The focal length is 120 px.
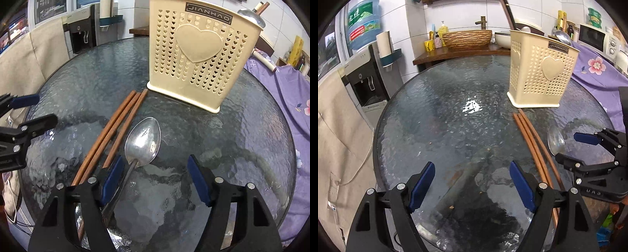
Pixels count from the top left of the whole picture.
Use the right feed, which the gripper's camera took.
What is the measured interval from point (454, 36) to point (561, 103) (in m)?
0.738

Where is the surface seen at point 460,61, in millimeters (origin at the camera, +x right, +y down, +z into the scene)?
(-58, -318, 482)

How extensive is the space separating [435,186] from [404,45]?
3.089ft

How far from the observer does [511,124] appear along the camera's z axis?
20.9cm

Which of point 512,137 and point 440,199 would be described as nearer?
point 440,199

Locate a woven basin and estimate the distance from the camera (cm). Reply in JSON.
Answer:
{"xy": [467, 38], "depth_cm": 60.7}

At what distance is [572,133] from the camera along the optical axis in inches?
7.31

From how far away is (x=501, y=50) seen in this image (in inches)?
25.90

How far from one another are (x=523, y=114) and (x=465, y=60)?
0.430 meters

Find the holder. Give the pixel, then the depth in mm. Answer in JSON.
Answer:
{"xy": [540, 71], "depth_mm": 170}

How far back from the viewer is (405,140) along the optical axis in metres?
0.197

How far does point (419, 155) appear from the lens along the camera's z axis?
6.92 inches

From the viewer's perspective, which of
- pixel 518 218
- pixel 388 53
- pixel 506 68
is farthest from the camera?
pixel 388 53

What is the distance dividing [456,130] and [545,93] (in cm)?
19.8

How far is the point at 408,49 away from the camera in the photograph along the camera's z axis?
0.624 m

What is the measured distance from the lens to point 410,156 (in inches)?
6.86

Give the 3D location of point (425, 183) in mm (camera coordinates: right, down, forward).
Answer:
(-36, 41, 80)

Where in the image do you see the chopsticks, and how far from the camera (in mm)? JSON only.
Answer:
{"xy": [531, 139], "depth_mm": 175}

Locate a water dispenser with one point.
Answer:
(366, 77)

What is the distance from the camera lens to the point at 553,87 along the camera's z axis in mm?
196
